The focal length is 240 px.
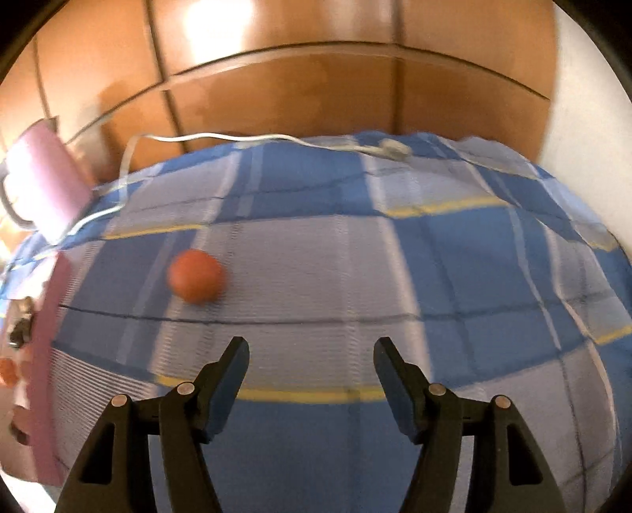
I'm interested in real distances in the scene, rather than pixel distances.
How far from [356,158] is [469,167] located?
7.18 inches

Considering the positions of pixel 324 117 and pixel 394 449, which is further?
pixel 324 117

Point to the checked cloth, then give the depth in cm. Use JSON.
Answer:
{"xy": [435, 276], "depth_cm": 16.3}

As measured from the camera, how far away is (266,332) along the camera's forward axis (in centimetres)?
14.7

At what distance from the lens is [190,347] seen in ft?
0.466

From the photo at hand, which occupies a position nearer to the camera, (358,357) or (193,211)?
(358,357)

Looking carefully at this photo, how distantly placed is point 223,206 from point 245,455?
226 mm

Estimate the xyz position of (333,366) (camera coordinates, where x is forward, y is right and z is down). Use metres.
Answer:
(0.130, 0.013, 0.051)

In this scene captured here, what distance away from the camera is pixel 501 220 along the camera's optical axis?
166 mm

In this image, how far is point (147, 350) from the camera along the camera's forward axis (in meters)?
0.140

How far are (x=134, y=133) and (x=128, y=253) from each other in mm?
319

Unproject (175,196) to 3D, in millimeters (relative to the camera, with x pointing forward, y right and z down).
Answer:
(269, -176, -103)

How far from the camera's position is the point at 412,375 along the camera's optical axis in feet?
0.259

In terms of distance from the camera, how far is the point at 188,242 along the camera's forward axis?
0.209 meters

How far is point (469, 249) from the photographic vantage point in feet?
0.573

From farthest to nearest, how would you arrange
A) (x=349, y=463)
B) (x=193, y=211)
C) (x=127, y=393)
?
(x=193, y=211) → (x=127, y=393) → (x=349, y=463)

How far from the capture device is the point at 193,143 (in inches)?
14.22

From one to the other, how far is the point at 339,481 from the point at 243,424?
0.195 ft
